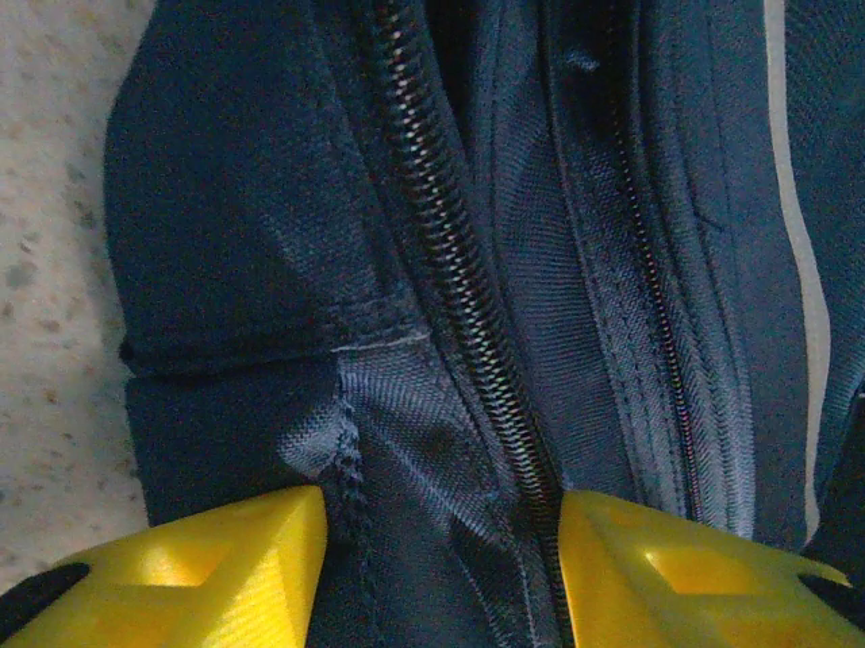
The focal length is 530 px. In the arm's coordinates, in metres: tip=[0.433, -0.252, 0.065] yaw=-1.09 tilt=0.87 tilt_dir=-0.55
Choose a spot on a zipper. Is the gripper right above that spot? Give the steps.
Zipper: pixel (449, 309)
Going straight down, the gripper lands at: (435, 514)
Error right in the image ≈ -0.005 m, ignoring height (the point only appears right of the landing spot because of the viewpoint)
Error up in the image ≈ 0.036 m
Image right, in the arm's axes = (cos(yaw), sin(yaw)) = (cos(-1.09), sin(-1.09)) = (0.462, -0.887)
Image up, in the arm's axes = (-sin(yaw), cos(yaw)) = (0.887, 0.462)
Move = error right × image right + error up × image up = -0.005 × (0.462, -0.887) + 0.036 × (0.887, 0.462) = (0.030, 0.021) m
Goal = tip + move = (0.433, -0.252) + (0.030, 0.021) = (0.463, -0.231) m
Length of the move = √(0.030² + 0.021²) = 0.037 m
Lined up (within 0.02 m)? 0.037 ≥ 0.02, so no
